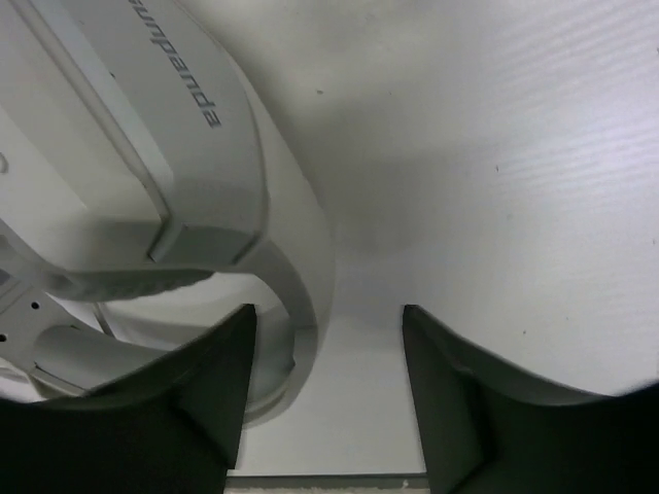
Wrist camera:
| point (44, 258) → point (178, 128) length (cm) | 4 |
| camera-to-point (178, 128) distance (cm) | 9 |
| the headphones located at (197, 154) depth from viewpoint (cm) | 10 |
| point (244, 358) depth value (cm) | 12 |
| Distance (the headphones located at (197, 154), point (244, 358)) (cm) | 6 |
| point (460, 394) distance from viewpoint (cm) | 8 |
